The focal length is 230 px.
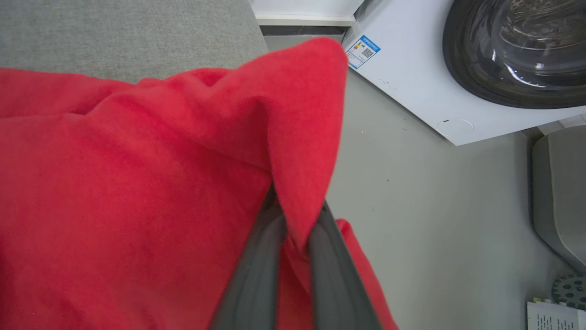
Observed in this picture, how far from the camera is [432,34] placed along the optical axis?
1.672 feet

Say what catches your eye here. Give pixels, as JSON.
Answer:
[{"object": "dark round door", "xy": [517, 50]}, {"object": "white washing machine", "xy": [412, 78]}, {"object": "pale floor", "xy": [435, 220]}, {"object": "garment", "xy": [137, 192]}]

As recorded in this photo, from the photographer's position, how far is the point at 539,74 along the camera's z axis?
0.447 m

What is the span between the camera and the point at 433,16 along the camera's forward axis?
0.485 meters
